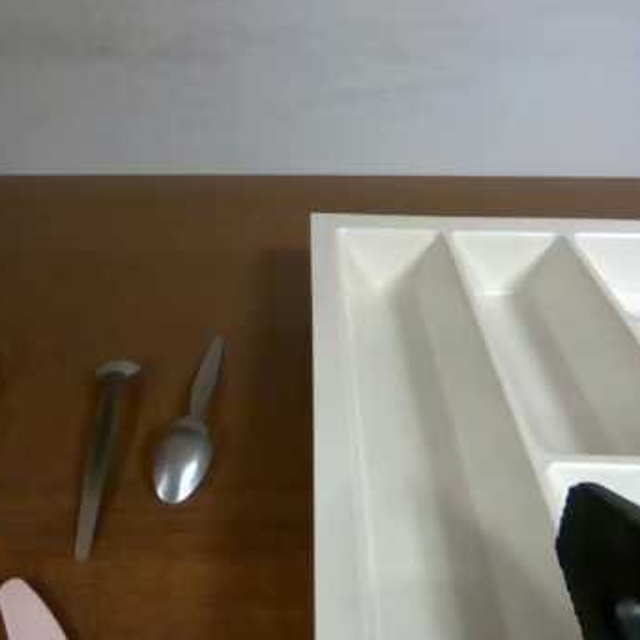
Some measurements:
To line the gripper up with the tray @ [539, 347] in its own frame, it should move 17 centimetres right and 13 centimetres down.
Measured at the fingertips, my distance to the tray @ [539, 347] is 35 centimetres.
